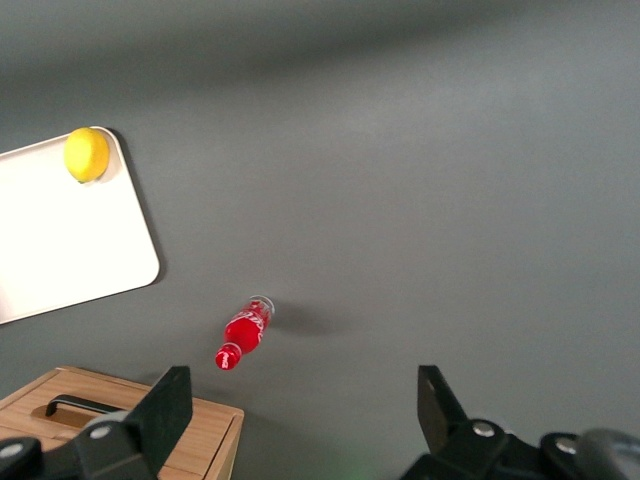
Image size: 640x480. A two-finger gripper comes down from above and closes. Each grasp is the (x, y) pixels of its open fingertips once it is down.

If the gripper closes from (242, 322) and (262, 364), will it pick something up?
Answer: No

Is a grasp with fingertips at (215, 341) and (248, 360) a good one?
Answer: Yes

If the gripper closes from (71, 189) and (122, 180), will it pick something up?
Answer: No

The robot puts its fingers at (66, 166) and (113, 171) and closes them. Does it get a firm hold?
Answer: Yes

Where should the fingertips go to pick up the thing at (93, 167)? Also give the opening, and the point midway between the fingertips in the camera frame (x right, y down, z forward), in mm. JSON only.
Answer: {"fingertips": [[62, 148], [117, 147]], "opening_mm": 88, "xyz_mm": [-364, -144, 593]}

